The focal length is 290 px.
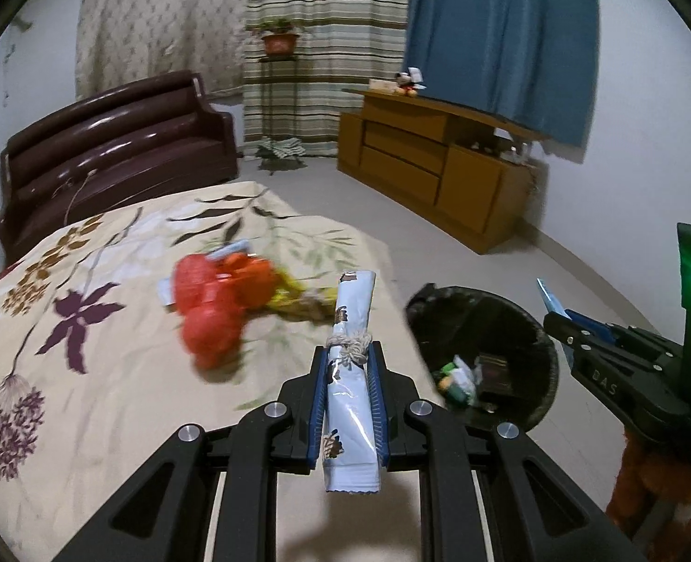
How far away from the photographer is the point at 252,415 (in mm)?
72

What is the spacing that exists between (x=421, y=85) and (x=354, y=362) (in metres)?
1.933

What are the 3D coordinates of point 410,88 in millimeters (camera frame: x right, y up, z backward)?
(390, 1174, -1419)

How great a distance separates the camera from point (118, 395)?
0.153 meters

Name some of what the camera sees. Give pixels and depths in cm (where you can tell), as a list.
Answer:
- cloth (110, 324): 19.8 cm
- yellow wrapper (296, 299): 22.2 cm
- flowered tablecloth (87, 343)
- pale-blue string-tied wrapper (350, 390)

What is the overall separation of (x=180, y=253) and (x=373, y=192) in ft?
5.725

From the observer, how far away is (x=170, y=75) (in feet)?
5.111

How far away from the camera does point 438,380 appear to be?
40.7cm

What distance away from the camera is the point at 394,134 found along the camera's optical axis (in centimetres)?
153.8

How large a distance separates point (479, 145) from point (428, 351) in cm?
134.2

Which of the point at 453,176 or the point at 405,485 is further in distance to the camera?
the point at 453,176

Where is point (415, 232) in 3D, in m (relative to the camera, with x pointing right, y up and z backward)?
(0.379, 0.264, -1.508)

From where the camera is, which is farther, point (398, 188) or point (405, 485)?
point (398, 188)

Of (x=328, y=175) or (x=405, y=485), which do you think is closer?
(x=405, y=485)

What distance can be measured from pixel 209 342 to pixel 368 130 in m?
1.867

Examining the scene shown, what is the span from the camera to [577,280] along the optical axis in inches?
51.06

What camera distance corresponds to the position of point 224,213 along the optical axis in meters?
0.384

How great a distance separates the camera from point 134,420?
0.465 ft
